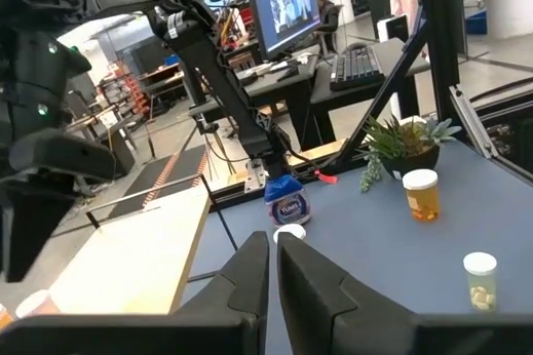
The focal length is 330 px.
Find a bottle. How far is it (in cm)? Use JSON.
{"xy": [286, 196], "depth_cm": 57.0}
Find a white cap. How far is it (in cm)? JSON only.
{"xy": [420, 179], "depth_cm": 47.4}
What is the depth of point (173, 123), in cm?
494.2
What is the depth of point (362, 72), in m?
1.006
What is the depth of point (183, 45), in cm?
52.2
